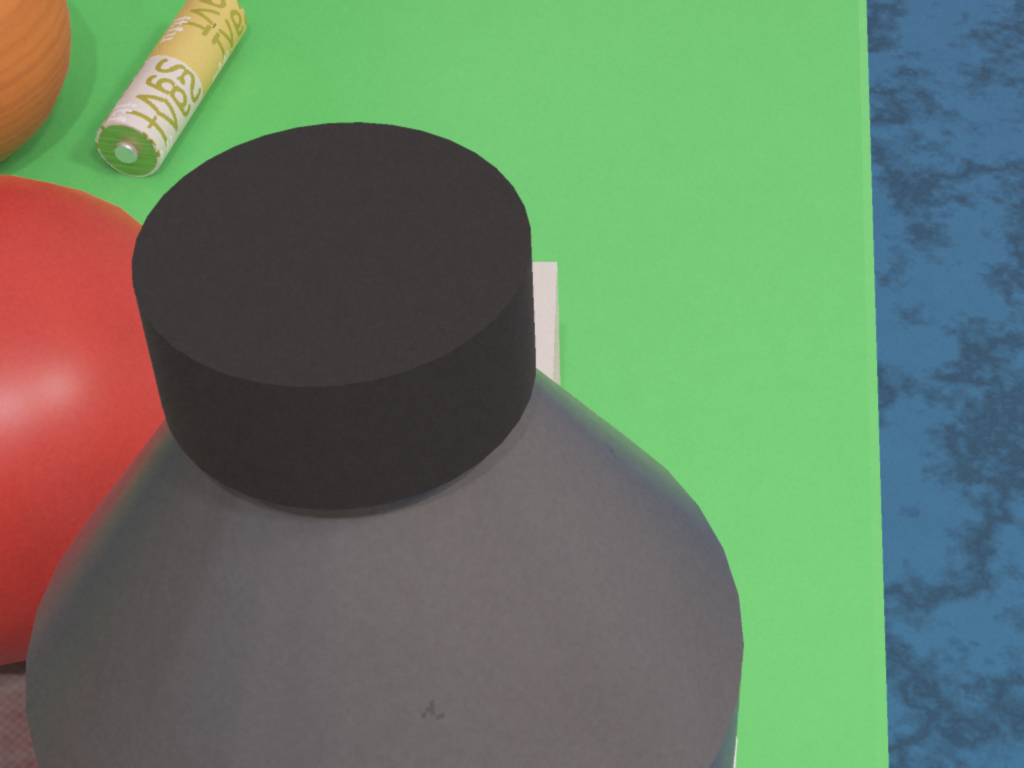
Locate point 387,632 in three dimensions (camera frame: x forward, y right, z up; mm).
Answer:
(148, -10, -19)

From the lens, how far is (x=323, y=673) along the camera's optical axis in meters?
0.148

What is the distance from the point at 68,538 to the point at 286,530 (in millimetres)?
131

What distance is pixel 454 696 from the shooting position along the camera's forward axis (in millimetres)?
150

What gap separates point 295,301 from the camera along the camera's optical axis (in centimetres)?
13.9

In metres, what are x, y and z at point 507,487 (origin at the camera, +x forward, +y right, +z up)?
(0.151, 0.000, -0.008)

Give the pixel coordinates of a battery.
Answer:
(170, 86)

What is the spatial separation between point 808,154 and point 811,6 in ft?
0.176

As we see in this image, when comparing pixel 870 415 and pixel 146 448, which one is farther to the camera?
pixel 870 415

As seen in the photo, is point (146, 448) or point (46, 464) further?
point (46, 464)

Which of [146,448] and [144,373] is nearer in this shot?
[146,448]

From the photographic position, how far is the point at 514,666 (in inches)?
5.96

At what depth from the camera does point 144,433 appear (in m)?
0.273

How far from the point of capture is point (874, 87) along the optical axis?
1696 mm

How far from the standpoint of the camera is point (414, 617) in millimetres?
148

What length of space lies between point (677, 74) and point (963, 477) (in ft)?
3.294

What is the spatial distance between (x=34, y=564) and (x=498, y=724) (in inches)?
5.30

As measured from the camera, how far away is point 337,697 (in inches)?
5.85
